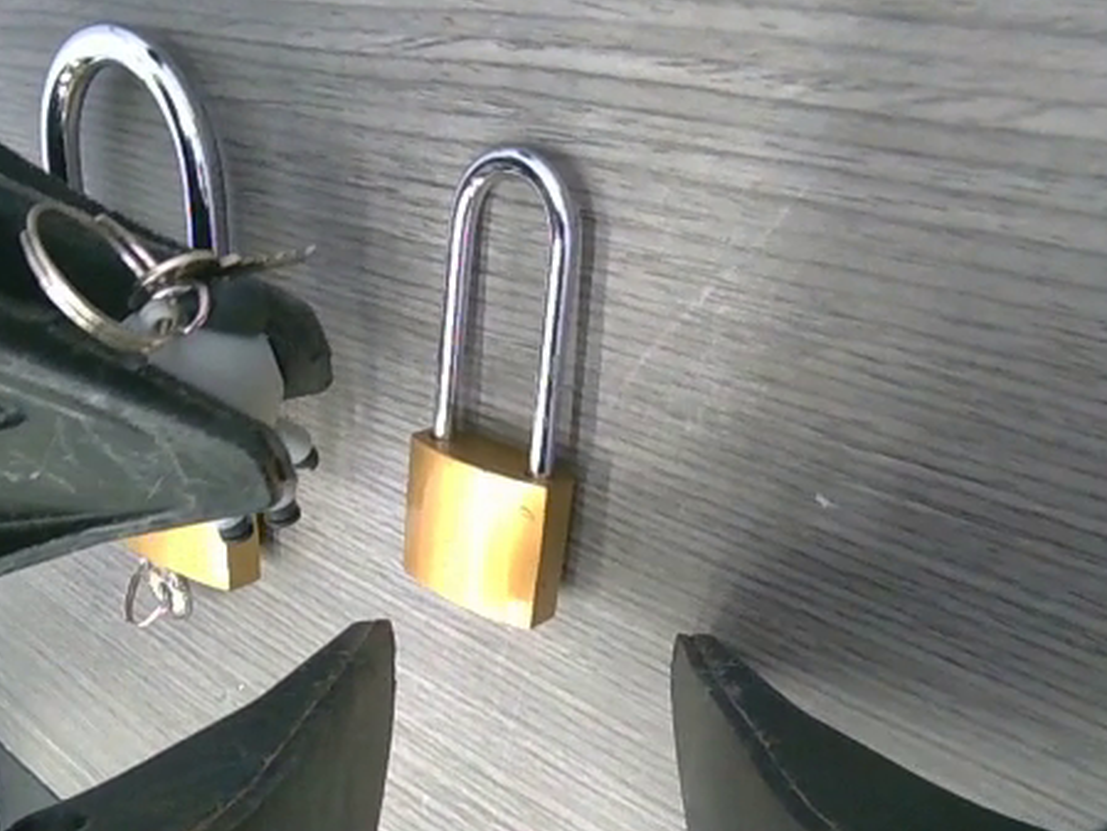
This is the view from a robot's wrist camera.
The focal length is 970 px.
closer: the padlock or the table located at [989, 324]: The table
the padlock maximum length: 2.9 inches
